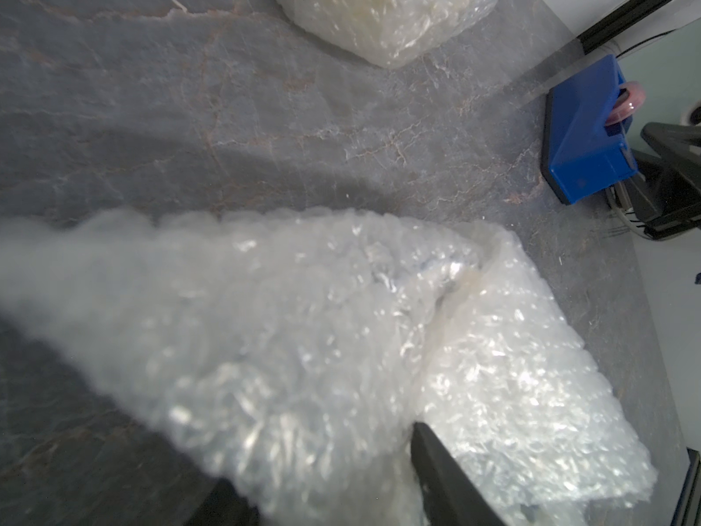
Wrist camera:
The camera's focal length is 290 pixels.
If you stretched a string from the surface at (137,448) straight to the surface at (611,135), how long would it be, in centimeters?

44.1 cm

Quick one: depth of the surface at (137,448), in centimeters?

9.0 cm

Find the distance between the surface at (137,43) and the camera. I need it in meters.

0.110 m

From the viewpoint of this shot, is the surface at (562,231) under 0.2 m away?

no

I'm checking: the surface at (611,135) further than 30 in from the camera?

no

